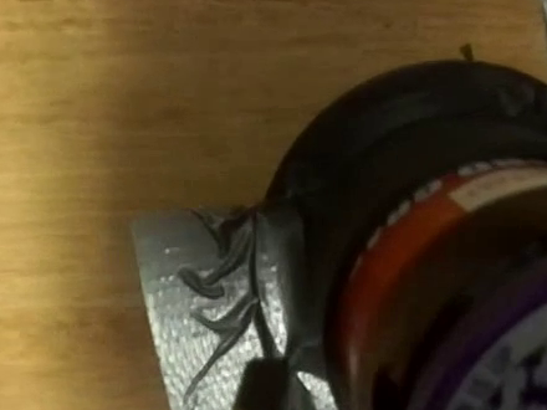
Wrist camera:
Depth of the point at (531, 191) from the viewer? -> About 0.151 m.
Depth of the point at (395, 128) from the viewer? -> About 0.229 m.
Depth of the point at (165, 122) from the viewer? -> About 0.240 m.
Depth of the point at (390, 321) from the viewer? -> About 0.148 m.
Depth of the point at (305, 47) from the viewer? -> About 0.238 m.
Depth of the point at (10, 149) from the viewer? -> About 0.241 m.
